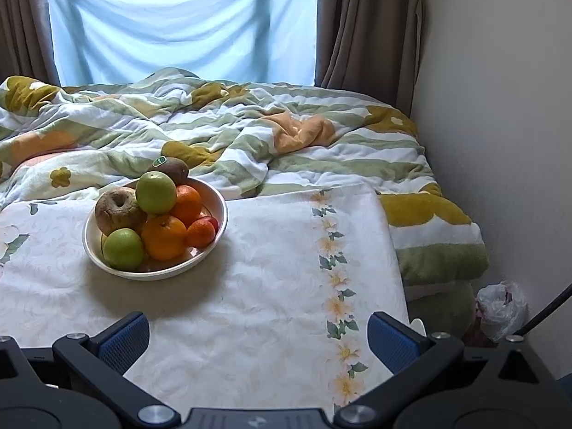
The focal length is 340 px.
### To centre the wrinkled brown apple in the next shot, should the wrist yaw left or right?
Left.

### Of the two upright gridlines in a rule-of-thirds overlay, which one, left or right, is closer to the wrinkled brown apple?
Left.

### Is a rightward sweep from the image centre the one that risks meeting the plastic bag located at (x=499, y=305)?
Yes.

